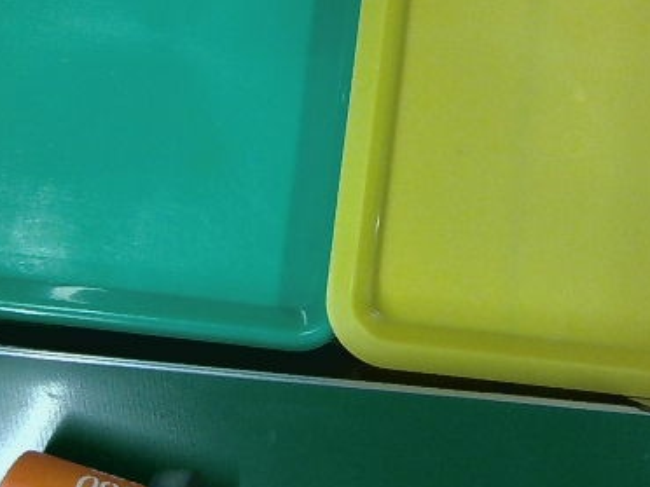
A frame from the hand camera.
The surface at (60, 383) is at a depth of 40.0 cm.
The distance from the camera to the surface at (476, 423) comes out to 38.9 cm.
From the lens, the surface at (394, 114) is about 45.8 cm away.
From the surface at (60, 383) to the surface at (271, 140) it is 16.9 cm.
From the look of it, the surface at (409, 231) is 45.7 cm from the camera.
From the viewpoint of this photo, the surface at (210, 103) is 46.6 cm away.
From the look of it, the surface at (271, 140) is 46.4 cm from the camera.
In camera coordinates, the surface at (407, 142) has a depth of 45.9 cm.
